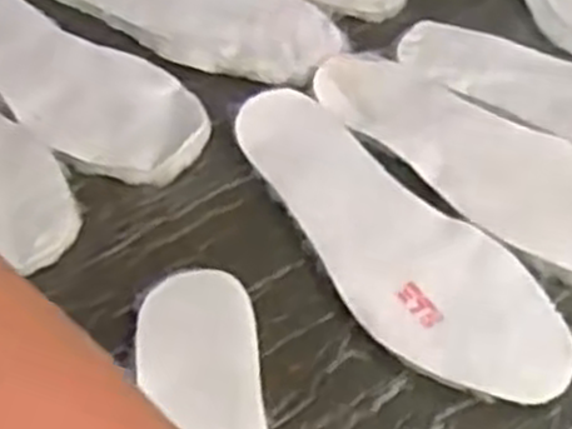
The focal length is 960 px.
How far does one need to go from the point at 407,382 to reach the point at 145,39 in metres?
0.330

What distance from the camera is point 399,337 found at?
541 millimetres

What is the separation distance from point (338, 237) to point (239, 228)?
69 mm

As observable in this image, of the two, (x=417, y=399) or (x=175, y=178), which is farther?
(x=175, y=178)

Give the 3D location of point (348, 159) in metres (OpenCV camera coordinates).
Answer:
(0.041, -0.036, 0.624)

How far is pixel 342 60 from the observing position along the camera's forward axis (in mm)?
673

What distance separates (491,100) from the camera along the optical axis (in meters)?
0.645

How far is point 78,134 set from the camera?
654 millimetres

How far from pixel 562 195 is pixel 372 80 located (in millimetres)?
163

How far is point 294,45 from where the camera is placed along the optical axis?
688 millimetres

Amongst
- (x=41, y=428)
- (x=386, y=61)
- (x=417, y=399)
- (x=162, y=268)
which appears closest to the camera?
(x=41, y=428)

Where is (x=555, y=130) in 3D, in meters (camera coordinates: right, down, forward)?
(0.177, -0.055, 0.615)

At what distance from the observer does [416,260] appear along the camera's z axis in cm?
56.8

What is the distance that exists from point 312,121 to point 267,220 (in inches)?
3.12

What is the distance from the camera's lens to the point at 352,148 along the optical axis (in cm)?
62.9

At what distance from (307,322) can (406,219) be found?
88 mm

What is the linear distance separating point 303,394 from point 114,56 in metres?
0.301

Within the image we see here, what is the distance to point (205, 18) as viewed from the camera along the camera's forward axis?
72.3cm

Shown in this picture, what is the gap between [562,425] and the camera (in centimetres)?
51.2

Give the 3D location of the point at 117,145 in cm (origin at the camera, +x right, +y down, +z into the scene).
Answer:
(-11.1, -4.6, 64.7)

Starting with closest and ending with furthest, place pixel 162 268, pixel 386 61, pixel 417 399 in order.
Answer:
pixel 417 399 → pixel 162 268 → pixel 386 61

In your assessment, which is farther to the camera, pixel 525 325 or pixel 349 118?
pixel 349 118
